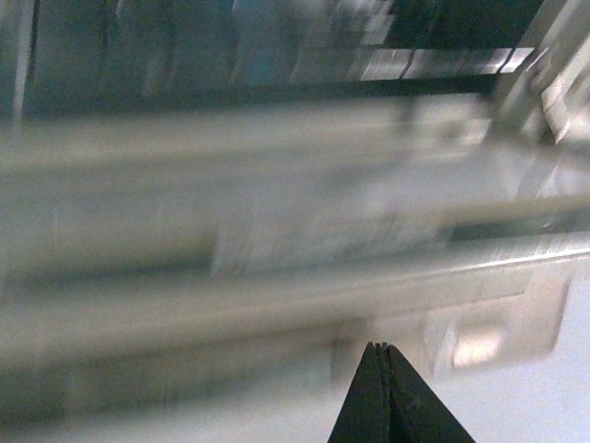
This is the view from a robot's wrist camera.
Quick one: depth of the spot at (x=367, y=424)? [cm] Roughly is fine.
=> 7cm.
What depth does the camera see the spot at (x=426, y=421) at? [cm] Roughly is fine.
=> 7cm.
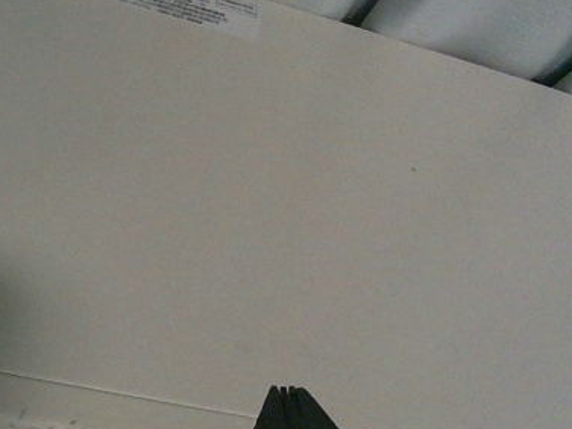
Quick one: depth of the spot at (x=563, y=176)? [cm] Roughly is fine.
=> 27cm.
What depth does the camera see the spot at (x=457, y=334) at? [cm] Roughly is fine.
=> 20cm.
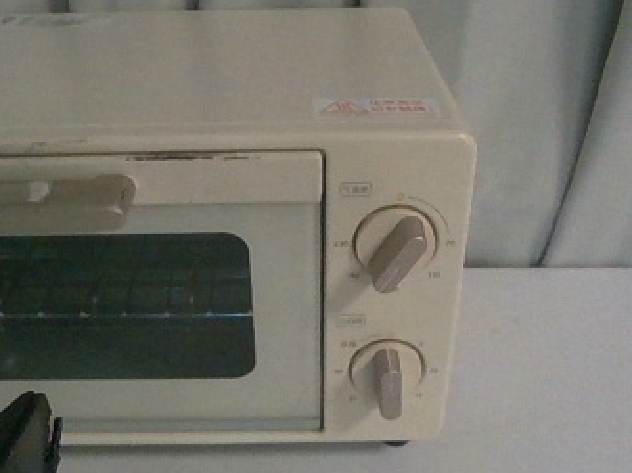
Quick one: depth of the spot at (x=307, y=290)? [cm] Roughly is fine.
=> 34cm.
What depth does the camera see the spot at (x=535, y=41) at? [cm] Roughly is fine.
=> 48cm.
